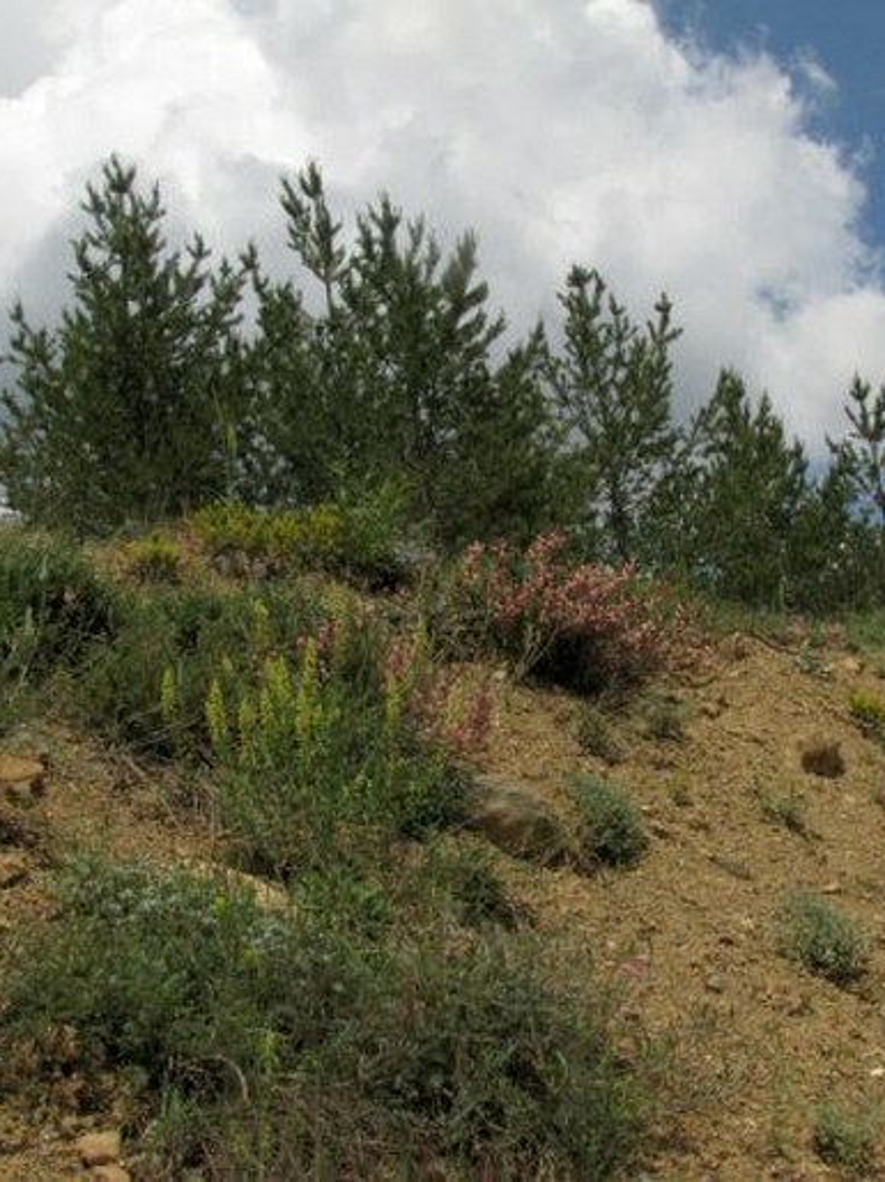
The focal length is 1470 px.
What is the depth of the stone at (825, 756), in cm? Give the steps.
Opposite edges: (799, 759), (845, 759)
Physical size: about 23.1 cm
Size in pixels = 845 - 799 = 46 px
Depth = focal length * physical size / size in pixels = 1470 * 23.1 / 46 = 738.2 cm
